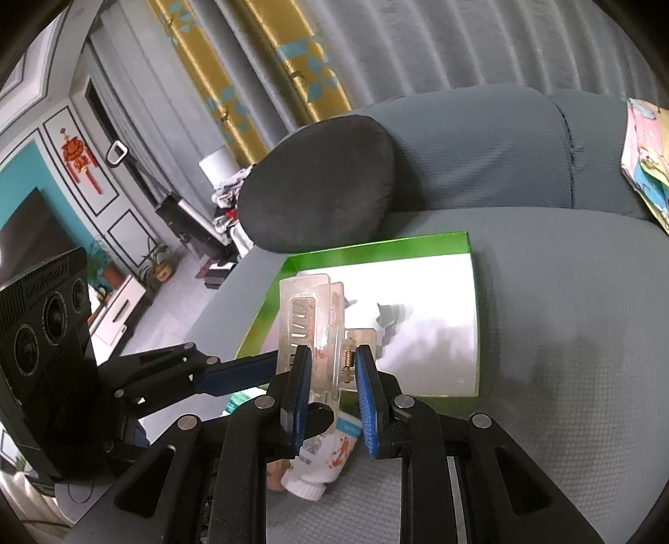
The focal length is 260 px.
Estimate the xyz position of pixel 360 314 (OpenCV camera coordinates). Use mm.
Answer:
(32, 33, 292)

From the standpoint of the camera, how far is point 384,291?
1.005ft

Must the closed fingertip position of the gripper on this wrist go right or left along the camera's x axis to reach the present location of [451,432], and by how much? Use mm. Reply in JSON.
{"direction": "right", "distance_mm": 37}

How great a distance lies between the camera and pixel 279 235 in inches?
17.61

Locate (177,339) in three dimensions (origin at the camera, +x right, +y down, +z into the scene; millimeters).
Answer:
(-857, 294, 1228)

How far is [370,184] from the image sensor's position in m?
0.34

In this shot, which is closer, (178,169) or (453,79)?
(453,79)

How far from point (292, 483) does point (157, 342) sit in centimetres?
156.1

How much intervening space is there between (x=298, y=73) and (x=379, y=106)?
0.47m

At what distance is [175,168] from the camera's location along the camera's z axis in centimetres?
120.8

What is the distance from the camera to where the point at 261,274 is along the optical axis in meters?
0.48

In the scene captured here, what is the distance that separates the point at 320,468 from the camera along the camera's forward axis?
0.552 ft

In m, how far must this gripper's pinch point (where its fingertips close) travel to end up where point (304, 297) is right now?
0.04

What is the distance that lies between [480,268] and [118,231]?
2293 millimetres

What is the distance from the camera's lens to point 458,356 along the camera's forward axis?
21.7cm

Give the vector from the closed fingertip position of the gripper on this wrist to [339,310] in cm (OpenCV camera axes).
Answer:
(0.2, -2.4, 0.0)

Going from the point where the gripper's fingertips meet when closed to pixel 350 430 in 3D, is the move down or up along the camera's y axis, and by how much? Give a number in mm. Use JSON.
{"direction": "down", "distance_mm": 79}

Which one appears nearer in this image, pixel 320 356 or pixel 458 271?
pixel 320 356

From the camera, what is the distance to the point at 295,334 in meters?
0.13

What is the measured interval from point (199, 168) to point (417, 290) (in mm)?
1359

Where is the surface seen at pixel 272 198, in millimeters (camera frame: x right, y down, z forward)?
(-111, -163, 454)

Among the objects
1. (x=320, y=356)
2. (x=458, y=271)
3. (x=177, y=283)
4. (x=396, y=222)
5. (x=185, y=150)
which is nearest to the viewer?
(x=320, y=356)

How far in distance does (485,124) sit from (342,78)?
0.58 meters

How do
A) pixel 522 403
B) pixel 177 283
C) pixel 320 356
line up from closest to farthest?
pixel 320 356
pixel 522 403
pixel 177 283

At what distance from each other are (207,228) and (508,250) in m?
1.26

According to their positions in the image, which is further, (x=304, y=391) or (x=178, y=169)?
(x=178, y=169)

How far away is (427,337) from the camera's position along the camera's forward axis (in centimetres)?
24.6
